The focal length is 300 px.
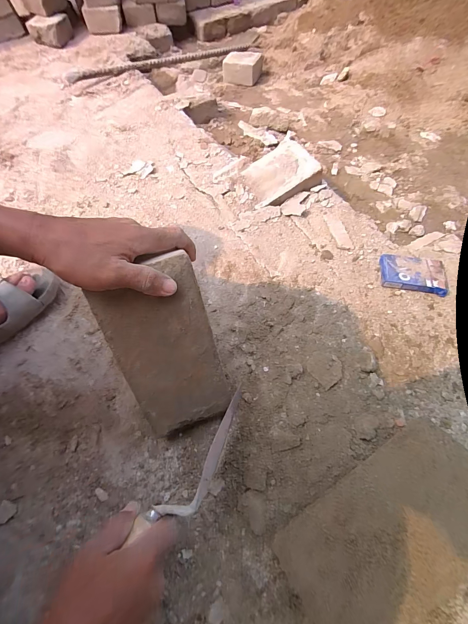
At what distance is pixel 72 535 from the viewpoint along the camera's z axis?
0.354 meters

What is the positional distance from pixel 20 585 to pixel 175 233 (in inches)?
16.62

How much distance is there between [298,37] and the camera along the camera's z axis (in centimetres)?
104.7

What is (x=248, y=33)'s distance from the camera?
1117 mm

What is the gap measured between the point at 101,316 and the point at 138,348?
0.049 metres

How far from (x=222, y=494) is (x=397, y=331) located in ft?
1.088

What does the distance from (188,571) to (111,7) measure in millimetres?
1475

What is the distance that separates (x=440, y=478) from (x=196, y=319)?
0.283 meters

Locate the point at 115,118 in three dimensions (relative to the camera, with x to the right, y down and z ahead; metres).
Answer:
(-0.300, -0.492, 0.766)

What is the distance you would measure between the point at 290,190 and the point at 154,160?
0.313 metres

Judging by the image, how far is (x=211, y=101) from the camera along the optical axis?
0.792 meters

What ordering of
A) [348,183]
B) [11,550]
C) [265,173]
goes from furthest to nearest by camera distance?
1. [348,183]
2. [265,173]
3. [11,550]

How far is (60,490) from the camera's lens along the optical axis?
1.211 ft

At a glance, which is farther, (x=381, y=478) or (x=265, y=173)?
(x=265, y=173)

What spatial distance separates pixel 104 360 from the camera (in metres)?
0.453

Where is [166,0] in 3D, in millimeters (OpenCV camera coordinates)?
(-228, -1048, 1019)

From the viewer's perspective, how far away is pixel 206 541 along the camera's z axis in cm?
33.6

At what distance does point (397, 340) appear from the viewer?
0.434m

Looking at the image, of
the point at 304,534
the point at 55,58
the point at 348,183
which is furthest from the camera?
the point at 55,58

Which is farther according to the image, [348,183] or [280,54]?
[280,54]

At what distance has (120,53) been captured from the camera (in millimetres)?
954

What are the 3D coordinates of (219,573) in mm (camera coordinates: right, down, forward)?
(-16, 284, 319)

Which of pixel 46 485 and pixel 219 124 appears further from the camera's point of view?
pixel 219 124
